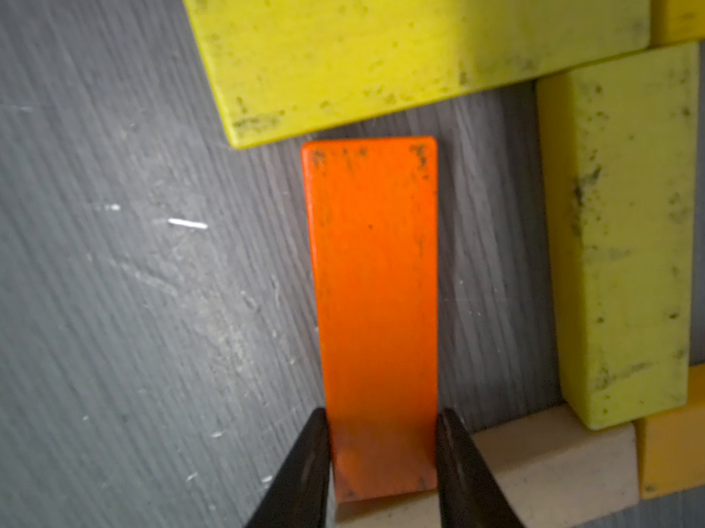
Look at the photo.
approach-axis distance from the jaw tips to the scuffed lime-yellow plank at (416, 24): 1.4 cm
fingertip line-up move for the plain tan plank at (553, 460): right 4.4 cm / down 0.9 cm
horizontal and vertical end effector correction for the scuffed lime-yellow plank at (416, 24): right 0.4 cm / up 9.1 cm
